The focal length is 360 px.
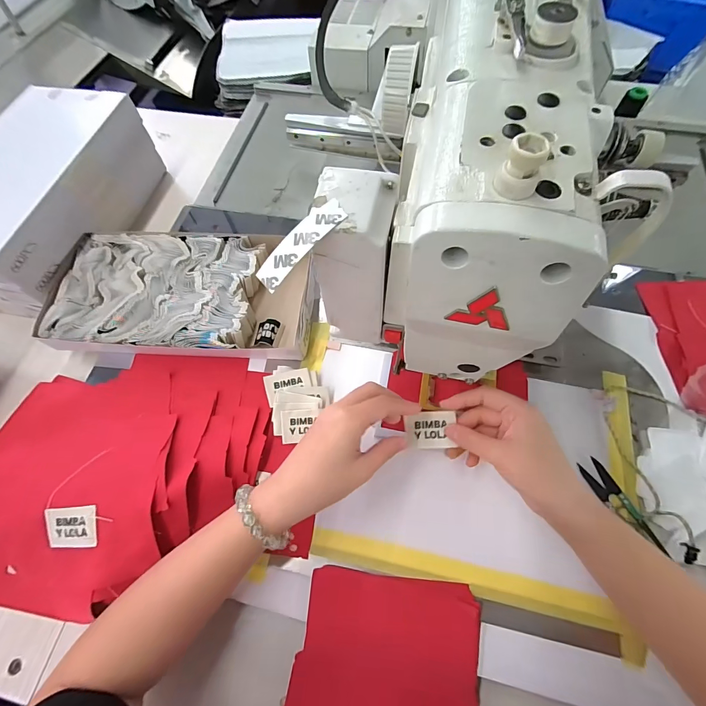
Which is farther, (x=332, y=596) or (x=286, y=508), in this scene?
(x=332, y=596)

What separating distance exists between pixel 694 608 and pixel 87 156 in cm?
72.6

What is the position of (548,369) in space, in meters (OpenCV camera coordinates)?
(0.221, 0.019, 0.407)

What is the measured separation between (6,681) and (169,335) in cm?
34.1

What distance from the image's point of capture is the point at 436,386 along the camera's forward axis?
1.329 ft

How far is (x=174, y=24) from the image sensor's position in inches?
42.59

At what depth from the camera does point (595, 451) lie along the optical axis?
37.3 cm

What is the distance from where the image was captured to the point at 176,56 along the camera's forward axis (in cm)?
107.8

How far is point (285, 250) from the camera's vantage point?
0.621ft

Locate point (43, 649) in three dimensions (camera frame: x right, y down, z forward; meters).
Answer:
(-0.284, 0.272, 0.330)

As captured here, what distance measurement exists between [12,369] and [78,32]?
109.4cm

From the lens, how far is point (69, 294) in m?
0.441

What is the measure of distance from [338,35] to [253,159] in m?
0.267

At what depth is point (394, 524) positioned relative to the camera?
359mm

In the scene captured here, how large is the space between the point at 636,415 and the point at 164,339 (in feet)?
1.719

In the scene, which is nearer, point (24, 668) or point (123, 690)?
point (123, 690)

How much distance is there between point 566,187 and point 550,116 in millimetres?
55

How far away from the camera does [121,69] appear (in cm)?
100.3

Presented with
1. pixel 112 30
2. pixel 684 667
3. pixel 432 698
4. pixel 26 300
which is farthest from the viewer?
pixel 112 30

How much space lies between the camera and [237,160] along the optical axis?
616mm

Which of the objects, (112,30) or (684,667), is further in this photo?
(112,30)

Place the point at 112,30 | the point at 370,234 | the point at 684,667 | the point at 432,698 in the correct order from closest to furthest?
the point at 370,234
the point at 684,667
the point at 432,698
the point at 112,30

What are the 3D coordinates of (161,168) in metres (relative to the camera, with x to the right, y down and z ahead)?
(-0.317, -0.305, 0.597)
